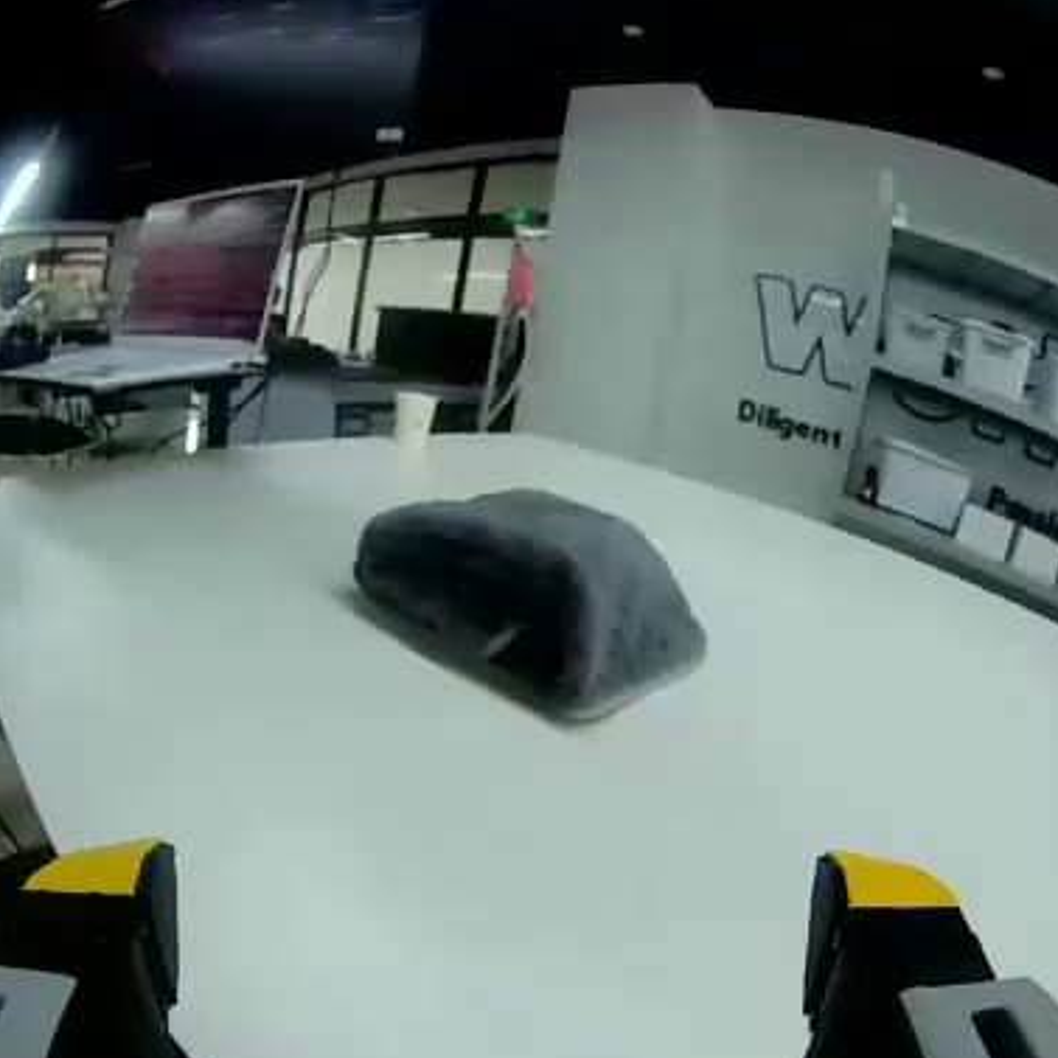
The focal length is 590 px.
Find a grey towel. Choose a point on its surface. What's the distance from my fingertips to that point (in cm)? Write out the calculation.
Where the fingertips would meet: at (521, 828), depth ≈ 12.8 cm
Grey towel: at (534, 590), depth ≈ 30.7 cm
Forward = object depth − fingertip depth = 30.7 − 12.8 = 17.9 cm
Right of the fingertips ≈ 2.1 cm
Down from the fingertips ≈ -5.3 cm
Total distance = √(forward² + right² + down²) = √(17.9² + 2.1² + (-5.3)²) = 18.8 cm
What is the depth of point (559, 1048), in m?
0.132
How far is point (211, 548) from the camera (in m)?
0.437
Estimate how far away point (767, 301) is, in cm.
226.2
